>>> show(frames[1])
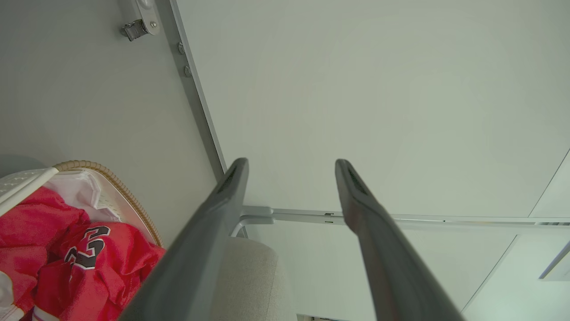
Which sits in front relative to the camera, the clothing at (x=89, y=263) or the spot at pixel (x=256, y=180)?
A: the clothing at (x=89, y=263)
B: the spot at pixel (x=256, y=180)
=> A
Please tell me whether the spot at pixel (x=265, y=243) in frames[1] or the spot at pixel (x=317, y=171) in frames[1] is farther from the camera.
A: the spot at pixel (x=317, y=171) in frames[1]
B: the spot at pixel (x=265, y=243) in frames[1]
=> B
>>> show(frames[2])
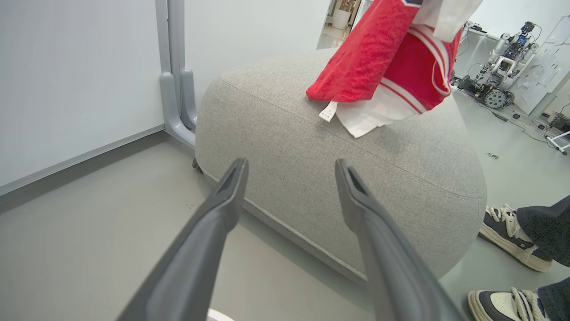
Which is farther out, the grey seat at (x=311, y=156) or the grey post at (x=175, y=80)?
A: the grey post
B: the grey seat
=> A
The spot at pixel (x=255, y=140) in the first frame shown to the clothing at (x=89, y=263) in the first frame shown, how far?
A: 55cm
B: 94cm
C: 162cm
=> A
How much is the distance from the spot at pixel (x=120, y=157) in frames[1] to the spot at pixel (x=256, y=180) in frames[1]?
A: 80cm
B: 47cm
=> B
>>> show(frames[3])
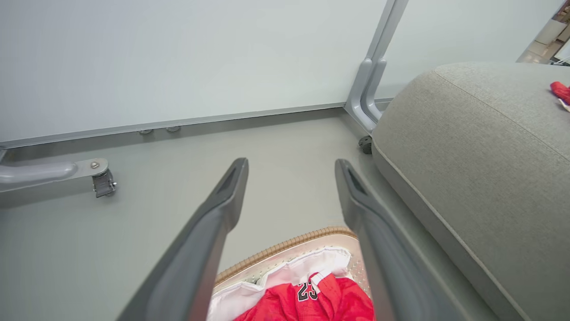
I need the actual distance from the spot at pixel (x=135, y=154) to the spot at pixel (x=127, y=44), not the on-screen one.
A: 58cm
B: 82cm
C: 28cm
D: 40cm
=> C
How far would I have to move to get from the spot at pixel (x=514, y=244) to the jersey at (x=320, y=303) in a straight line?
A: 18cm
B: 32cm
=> B
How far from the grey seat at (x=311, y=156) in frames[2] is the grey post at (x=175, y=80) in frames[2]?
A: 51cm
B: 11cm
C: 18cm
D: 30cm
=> A
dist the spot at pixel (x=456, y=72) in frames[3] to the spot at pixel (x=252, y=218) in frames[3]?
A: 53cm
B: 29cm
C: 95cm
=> A
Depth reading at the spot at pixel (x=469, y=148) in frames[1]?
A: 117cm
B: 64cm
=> B
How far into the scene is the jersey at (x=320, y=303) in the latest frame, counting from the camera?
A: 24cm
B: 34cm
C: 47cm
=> B
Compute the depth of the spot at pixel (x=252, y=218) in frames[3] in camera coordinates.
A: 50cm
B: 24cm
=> A
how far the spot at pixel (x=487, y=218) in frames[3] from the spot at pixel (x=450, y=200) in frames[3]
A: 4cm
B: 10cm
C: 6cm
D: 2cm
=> C
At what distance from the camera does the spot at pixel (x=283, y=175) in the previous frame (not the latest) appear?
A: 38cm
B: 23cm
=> A
